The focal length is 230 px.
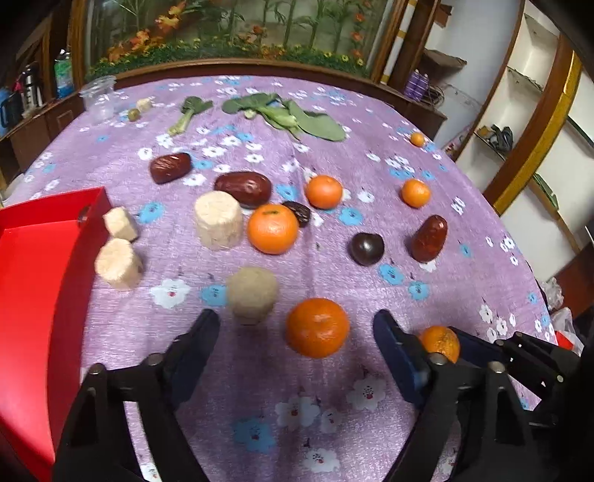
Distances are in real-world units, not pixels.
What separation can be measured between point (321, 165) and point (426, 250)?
0.149 metres

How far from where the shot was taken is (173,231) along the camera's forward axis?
0.160 meters

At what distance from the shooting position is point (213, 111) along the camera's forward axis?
0.307m

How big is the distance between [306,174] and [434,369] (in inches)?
8.39

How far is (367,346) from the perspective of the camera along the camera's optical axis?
0.136 meters

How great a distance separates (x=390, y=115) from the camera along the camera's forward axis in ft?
1.645

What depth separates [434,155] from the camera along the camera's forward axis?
15.72 inches

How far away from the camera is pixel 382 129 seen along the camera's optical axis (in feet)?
1.333

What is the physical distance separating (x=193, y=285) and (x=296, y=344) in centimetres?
7.6

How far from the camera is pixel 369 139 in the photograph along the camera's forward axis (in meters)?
0.346

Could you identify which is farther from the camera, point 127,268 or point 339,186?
point 339,186

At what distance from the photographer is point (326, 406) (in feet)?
0.354

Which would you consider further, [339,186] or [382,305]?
[339,186]

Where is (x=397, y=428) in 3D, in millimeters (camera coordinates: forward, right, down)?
(102, 65, 115)

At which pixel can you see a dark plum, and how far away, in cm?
(366, 248), 16.5 cm

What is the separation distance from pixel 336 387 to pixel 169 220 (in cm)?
17.3

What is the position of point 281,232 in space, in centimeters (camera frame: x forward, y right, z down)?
(15.0, -0.9, -1.1)

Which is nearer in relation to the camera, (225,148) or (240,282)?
(240,282)

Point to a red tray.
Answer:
[33, 282]

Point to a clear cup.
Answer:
(98, 97)
